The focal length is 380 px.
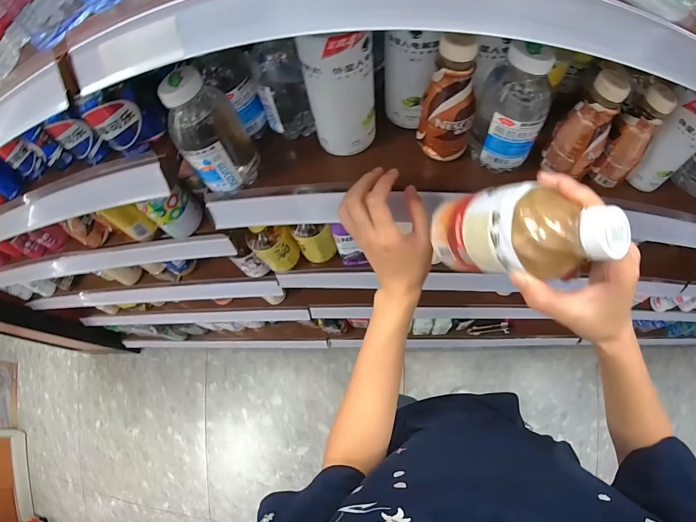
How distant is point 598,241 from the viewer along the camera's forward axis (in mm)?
171

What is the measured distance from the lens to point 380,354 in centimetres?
39.9

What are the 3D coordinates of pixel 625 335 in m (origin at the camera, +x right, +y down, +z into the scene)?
(0.211, 0.049, 0.233)

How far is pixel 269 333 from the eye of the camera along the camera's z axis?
57.98 inches

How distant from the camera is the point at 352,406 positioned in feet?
1.28

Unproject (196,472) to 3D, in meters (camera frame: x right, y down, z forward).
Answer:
(-0.743, 0.927, 1.479)

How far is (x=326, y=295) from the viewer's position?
1049 millimetres

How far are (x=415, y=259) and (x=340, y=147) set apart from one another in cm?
15.5

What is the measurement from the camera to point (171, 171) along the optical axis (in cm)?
37.1

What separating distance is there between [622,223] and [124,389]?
209.1cm

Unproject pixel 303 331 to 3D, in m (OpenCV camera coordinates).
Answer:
(-0.162, 0.248, 1.356)

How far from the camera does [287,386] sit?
1.51 metres

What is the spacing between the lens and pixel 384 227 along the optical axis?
36.2 cm

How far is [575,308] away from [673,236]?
69.7cm

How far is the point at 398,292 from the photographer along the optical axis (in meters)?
0.39
